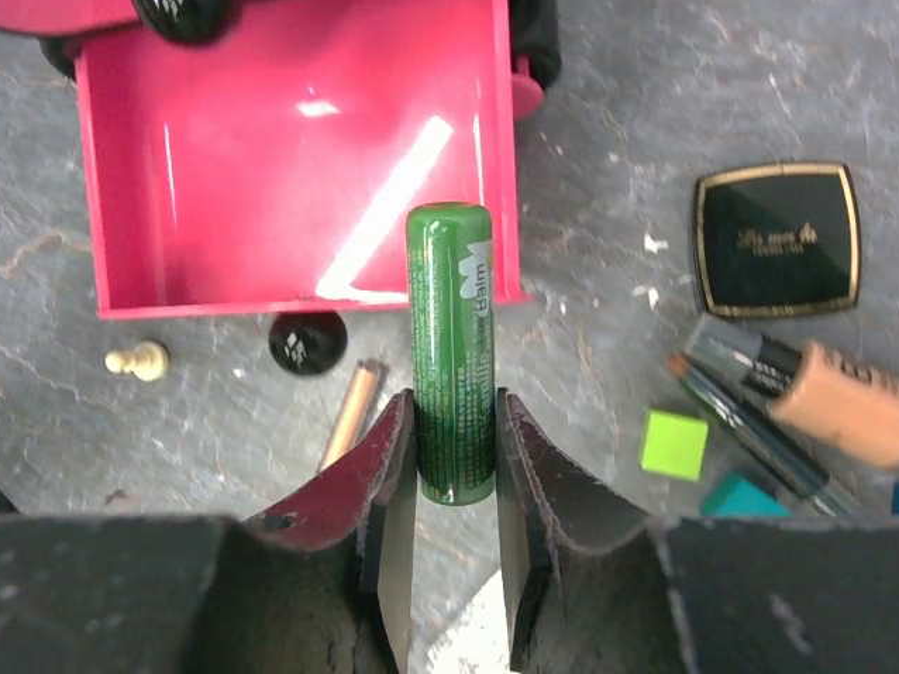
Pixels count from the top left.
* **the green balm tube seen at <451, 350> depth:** 12.9 cm
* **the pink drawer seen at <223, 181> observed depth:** 26.1 cm
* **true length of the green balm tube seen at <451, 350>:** 6.6 cm
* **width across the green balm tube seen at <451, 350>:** 1.8 cm
